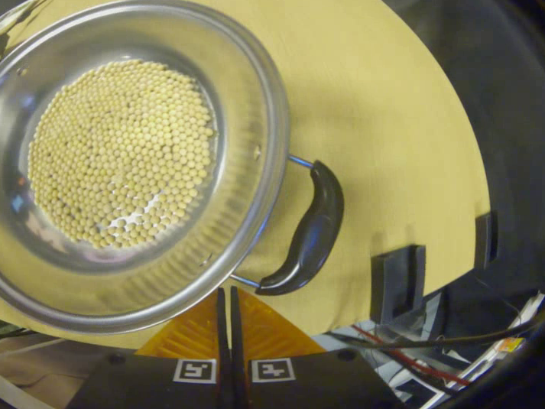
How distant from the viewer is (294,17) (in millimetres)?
231

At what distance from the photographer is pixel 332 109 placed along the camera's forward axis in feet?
0.72

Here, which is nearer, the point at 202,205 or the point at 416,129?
the point at 202,205

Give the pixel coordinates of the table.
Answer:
(384,84)

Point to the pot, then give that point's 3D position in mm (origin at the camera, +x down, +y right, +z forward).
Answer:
(116, 162), at (-39, -127, 168)

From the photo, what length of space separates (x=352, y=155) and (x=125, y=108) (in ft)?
0.70

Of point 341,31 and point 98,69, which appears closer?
point 98,69

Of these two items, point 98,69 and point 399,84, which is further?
point 399,84

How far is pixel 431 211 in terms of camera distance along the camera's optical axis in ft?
0.77

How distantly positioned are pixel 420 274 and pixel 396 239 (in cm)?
5.0

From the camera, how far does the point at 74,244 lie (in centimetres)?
15.6

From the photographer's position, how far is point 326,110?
0.718 feet

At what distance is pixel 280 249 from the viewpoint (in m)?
0.20

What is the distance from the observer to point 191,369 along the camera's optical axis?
0.06 metres

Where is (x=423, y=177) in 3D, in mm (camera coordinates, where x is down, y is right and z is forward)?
(-30, 173, 237)

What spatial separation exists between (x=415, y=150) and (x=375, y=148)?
6.1 centimetres

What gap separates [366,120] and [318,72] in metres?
0.08

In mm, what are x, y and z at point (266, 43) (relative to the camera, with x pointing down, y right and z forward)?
(-201, 3, 217)

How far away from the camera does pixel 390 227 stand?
0.22 metres
